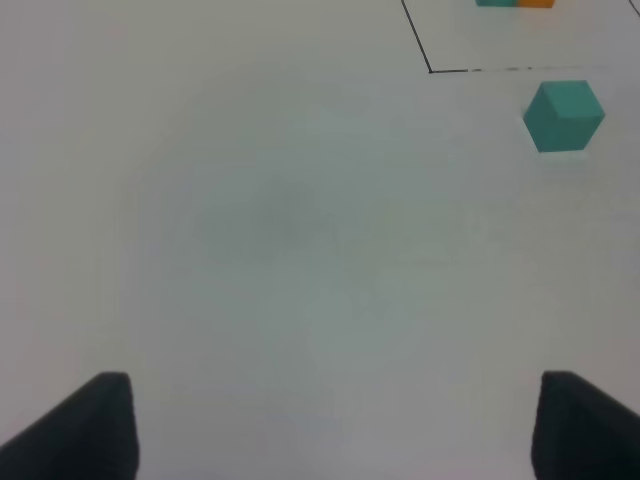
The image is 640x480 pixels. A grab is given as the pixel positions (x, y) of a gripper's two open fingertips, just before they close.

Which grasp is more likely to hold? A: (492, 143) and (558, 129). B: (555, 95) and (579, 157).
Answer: B

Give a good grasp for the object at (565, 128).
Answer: [[509, 124], [608, 131]]

